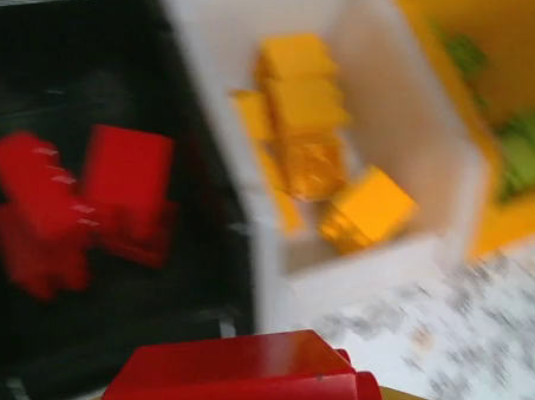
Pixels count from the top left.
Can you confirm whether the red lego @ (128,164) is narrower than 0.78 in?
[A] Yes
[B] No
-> [B]
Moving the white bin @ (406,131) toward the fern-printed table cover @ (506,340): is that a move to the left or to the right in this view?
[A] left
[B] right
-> [B]
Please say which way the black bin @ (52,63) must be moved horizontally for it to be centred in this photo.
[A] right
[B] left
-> [A]
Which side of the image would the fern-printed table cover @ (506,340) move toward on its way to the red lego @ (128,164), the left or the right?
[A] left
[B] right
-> [A]
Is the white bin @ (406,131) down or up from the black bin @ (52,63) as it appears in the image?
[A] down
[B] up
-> [A]
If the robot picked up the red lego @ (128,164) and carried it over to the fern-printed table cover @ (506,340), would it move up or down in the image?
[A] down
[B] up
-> [A]
